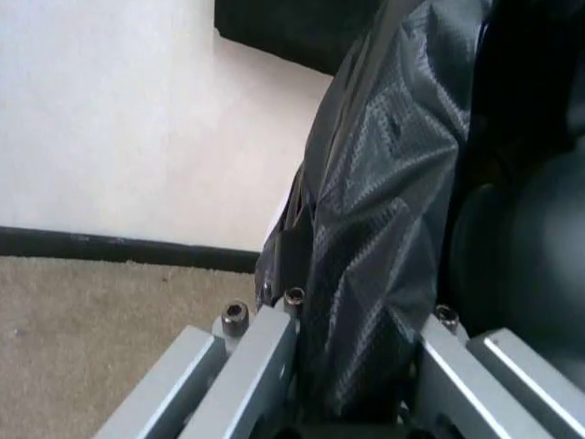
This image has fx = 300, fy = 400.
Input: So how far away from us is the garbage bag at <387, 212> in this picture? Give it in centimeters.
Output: 7.3 centimeters, roughly.
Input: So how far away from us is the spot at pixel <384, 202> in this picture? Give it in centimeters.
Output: 7.3 centimeters, roughly.
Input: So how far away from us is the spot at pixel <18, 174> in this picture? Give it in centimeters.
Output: 49.5 centimeters, roughly.
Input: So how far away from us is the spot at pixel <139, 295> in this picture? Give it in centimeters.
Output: 60.1 centimeters, roughly.
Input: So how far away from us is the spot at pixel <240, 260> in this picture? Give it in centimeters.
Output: 69.3 centimeters, roughly.
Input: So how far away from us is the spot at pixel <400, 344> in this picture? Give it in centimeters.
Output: 7.2 centimeters, roughly.
